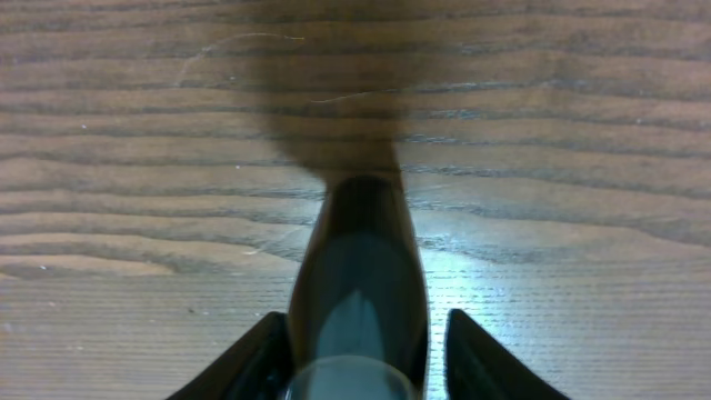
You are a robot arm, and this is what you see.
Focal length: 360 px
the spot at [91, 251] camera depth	16.2 cm
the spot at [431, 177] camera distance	14.0 cm
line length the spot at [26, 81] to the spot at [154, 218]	6.9 cm
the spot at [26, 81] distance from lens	13.7 cm
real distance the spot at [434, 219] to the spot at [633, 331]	10.5 cm
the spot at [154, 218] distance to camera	15.4 cm
